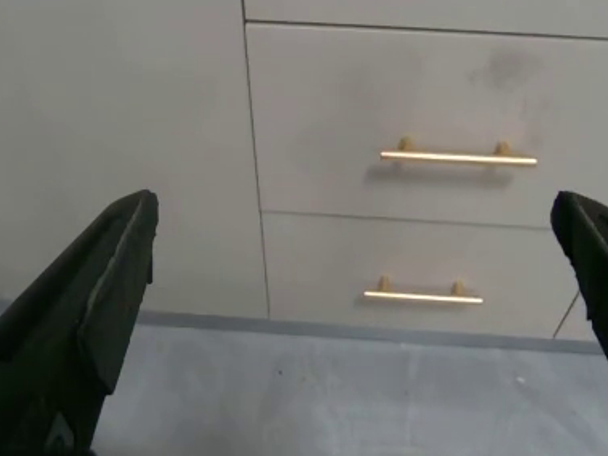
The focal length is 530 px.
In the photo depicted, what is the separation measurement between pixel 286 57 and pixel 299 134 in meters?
0.084

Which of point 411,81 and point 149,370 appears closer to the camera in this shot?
point 411,81

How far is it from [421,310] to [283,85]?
0.379 meters

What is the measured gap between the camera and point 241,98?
1.678ft

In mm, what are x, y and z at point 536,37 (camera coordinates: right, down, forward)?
(195, -159, 438)

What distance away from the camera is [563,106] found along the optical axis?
0.481 metres

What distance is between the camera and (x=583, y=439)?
2.490 ft

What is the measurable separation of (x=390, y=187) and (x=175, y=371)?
0.458m

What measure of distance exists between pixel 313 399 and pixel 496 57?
1.765 ft

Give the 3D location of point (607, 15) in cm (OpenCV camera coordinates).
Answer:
(24.4, -17.1, 41.9)

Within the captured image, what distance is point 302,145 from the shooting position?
1.783 ft

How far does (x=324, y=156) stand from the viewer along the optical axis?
0.551 metres

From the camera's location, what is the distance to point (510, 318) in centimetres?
72.1

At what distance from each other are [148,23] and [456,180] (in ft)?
1.095

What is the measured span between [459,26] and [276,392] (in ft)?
1.852

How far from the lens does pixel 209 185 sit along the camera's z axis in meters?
0.598

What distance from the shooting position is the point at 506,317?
71.9 cm

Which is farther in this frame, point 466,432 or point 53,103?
point 466,432

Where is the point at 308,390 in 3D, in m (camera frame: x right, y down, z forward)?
(0.008, 0.240, 0.794)

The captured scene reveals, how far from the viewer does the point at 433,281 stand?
0.678 meters
